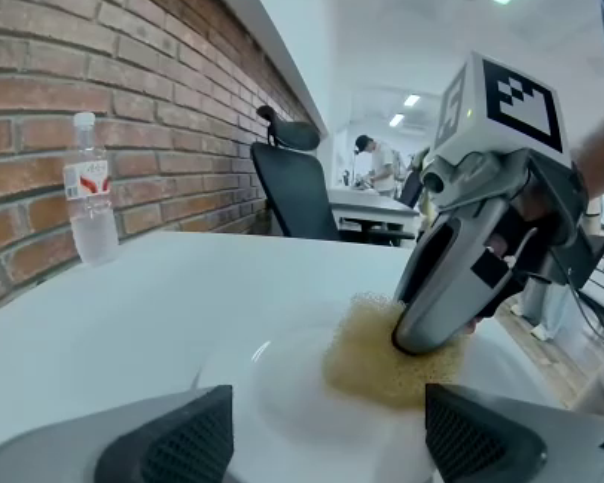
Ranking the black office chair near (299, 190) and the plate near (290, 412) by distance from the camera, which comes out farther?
the black office chair
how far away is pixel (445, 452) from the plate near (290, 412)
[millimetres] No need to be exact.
79 mm
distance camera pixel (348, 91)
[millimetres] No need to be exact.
2699 mm
